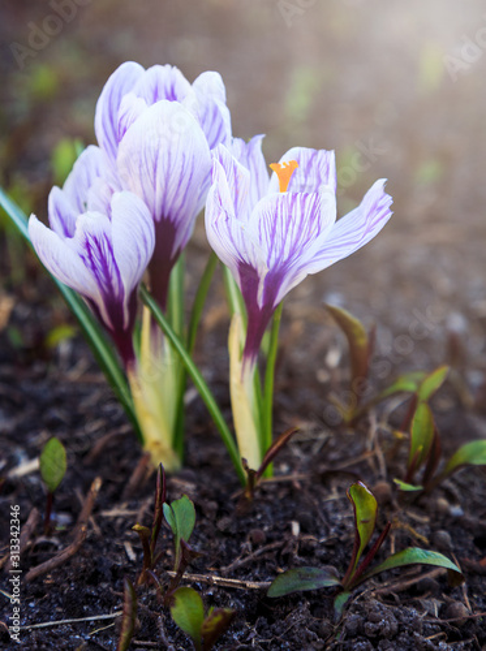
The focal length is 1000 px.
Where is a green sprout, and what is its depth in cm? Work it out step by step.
Location: (357, 560)
Opposite edges: (269, 589), (446, 557)
Size in pixels = √((446 − 269)² + (589 − 557)²) = 180 px
Physical size ≈ 4.8 cm
Distance from the camera = focal length × physical size / size in pixels = 1000 × 4.8 / 180 = 26.7 cm
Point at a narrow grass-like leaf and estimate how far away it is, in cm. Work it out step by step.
Location: (198, 383)
Opposite edges: (143, 287), (245, 482)
Size in pixels = √((245 − 143)² + (482 − 287)²) = 220 px
Physical size ≈ 6.4 cm
Distance from the camera = focal length × physical size / size in pixels = 1000 × 6.4 / 220 = 29.1 cm
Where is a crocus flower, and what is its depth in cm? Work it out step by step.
Location: (163, 150)
Opposite edges: (158, 67), (163, 306)
Size in pixels = √((163 − 158)² + (306 − 67)²) = 239 px
Physical size ≈ 6.4 cm
Distance from the camera = focal length × physical size / size in pixels = 1000 × 6.4 / 239 = 26.8 cm
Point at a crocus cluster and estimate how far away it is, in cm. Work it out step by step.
Location: (162, 211)
Opposite edges: (29, 223), (385, 223)
Size in pixels = 385 − 29 = 356 px
Physical size ≈ 9.4 cm
Distance from the camera = focal length × physical size / size in pixels = 1000 × 9.4 / 356 = 26.4 cm
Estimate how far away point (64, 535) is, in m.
0.301
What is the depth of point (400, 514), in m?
0.310
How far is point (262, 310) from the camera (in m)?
0.276
